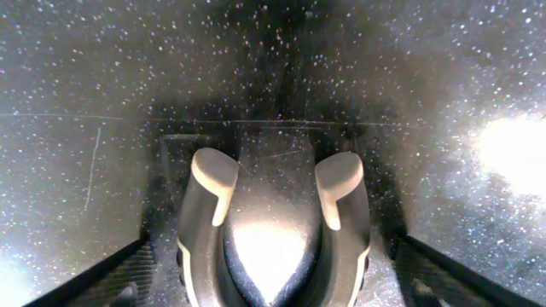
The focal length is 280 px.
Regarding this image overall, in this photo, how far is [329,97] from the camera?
0.076 metres

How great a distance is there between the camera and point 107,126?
0.255 ft

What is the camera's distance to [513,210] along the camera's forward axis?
0.302 ft

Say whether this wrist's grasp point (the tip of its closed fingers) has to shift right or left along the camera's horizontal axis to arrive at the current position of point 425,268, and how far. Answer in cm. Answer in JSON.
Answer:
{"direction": "right", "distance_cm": 4.3}

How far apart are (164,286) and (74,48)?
0.231 ft

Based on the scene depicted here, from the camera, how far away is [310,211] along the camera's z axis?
0.091 m

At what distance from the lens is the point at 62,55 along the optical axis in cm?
7.0

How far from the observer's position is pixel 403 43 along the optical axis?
7.0 cm

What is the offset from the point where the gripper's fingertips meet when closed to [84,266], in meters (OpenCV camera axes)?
(-0.065, 0.004, 0.001)

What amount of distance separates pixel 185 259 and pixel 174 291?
2.1 centimetres

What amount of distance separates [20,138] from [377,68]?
0.102m

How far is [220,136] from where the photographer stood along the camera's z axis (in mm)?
79

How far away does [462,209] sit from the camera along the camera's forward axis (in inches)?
3.62

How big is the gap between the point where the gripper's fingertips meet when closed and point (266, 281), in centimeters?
1.3

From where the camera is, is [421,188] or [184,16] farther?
[421,188]

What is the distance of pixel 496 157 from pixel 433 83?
3.4 cm

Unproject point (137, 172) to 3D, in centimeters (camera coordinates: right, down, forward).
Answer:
(-3.9, 0.6, 8.4)

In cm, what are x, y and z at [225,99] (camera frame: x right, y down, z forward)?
(-1.1, -1.5, 7.5)

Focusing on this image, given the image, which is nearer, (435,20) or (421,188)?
(435,20)

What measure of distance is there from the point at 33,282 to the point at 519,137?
0.560 feet

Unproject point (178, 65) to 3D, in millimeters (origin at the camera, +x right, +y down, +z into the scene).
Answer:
(-23, -23, 72)

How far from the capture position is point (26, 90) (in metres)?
0.073

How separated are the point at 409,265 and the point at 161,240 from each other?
0.081m
